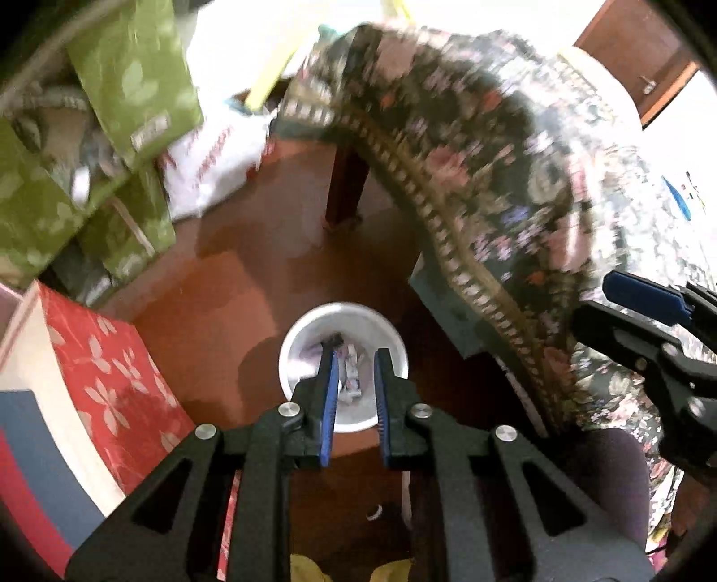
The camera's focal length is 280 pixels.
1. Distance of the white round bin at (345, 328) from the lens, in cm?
approx. 50.3cm
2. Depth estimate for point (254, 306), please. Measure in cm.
approx. 56.9cm
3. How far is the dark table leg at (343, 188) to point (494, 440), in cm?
approx. 52.0cm
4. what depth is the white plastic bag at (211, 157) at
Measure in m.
approx. 0.514m
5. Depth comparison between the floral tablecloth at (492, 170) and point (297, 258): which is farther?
point (297, 258)
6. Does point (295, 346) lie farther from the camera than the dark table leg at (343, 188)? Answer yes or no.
no
